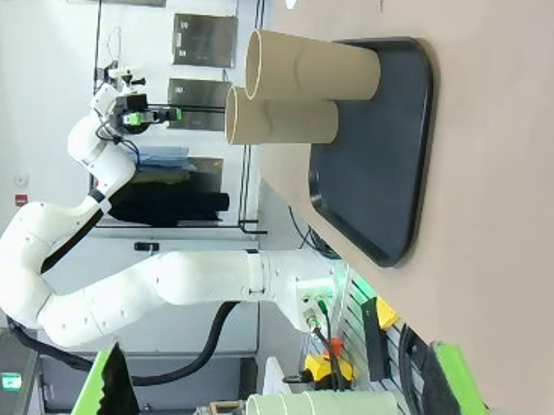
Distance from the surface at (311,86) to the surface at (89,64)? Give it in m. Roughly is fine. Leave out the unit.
3.8
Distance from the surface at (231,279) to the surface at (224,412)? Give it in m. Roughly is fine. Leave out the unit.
3.3
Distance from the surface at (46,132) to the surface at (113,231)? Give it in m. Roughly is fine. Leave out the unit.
1.0
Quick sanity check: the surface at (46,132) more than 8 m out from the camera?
no
